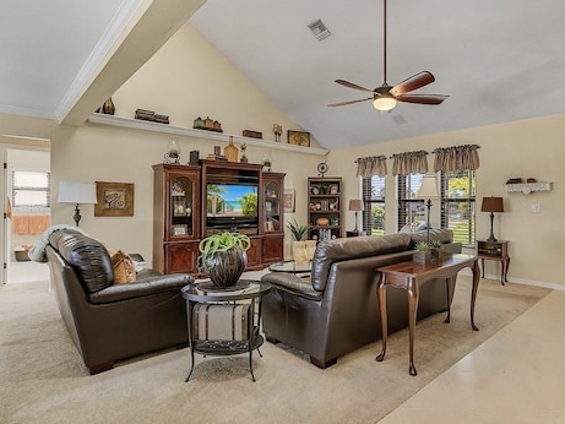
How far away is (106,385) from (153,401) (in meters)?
0.46

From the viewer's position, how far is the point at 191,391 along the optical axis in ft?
7.80

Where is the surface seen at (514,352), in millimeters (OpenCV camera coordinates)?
(1988, 1200, 2757)

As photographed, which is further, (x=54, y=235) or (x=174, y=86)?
(x=174, y=86)

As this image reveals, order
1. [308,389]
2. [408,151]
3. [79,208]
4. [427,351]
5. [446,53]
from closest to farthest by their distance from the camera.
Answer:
[308,389]
[427,351]
[446,53]
[79,208]
[408,151]

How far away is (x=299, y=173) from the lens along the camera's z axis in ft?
25.3

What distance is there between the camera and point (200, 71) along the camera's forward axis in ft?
21.1

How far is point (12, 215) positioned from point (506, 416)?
31.0 feet

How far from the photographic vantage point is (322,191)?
774cm

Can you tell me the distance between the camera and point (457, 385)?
2.29m

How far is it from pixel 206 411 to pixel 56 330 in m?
2.32

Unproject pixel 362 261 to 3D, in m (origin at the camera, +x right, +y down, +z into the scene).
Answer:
(0.64, 0.39, 2.67)

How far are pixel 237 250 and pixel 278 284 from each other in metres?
0.51

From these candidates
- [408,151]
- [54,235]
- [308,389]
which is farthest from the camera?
[408,151]

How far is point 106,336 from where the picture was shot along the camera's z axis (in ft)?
8.84

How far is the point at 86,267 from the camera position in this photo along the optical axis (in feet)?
8.71

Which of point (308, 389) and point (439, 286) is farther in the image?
point (439, 286)

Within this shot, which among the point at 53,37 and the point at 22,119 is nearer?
the point at 53,37

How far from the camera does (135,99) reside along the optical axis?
229 inches

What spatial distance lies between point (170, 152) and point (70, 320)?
359 cm

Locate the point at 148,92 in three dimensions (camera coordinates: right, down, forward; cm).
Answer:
(-218, -199, 593)

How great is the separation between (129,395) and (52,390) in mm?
560

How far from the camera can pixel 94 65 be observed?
331 cm
